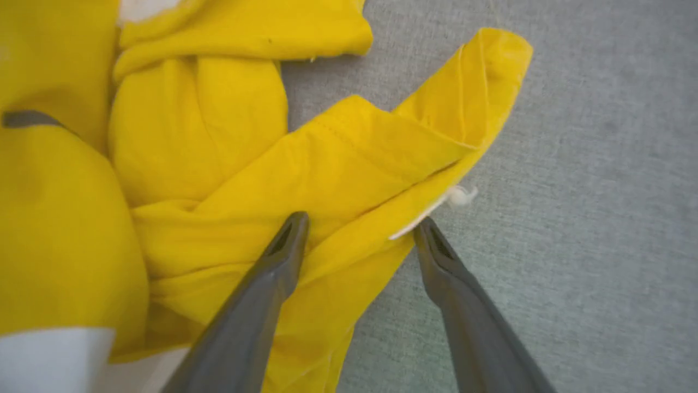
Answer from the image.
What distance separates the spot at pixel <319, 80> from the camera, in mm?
113

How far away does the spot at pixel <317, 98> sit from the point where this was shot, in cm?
11

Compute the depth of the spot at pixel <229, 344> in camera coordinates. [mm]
58

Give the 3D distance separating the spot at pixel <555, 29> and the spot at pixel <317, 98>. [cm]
10

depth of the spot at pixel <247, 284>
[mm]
71

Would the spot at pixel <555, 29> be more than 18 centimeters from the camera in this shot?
No.

